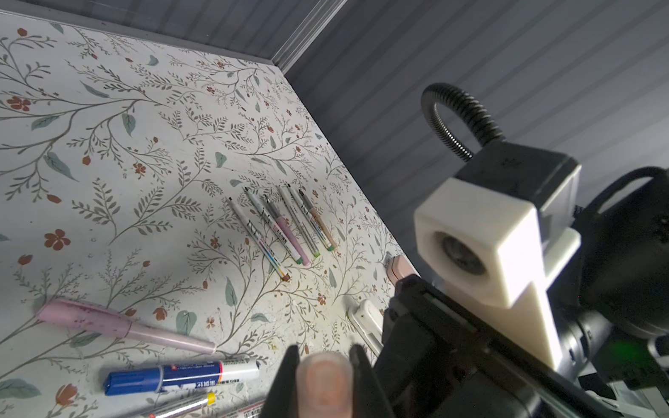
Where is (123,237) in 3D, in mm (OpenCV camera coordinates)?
(-202, 25, 266)

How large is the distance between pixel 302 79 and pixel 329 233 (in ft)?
1.546

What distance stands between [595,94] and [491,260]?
734 millimetres

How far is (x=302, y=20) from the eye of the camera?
717 millimetres

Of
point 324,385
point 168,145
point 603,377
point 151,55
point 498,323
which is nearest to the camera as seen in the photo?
point 324,385

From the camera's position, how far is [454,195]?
10.0cm

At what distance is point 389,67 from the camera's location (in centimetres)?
71.0

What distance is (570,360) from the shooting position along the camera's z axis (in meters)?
0.149

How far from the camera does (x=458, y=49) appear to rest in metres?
0.649

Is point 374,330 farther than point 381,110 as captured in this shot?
No

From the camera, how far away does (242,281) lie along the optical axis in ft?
1.133

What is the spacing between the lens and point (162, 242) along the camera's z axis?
0.293m

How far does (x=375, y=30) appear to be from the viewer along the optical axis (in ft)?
2.286

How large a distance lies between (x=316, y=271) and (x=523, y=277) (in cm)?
38.8

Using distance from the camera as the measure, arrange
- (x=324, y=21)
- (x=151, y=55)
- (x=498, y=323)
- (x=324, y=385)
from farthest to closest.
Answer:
(x=324, y=21) > (x=151, y=55) > (x=498, y=323) > (x=324, y=385)

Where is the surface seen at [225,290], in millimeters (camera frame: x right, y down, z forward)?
(-125, 86, 323)

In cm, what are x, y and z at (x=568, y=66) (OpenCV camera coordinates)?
(47.4, -27.3, 59.1)

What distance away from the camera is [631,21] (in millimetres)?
541

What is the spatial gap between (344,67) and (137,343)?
71.2 cm

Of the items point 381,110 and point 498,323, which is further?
point 381,110

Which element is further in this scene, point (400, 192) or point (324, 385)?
point (400, 192)

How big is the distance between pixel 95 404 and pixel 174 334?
65mm

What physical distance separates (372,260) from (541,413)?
506 millimetres
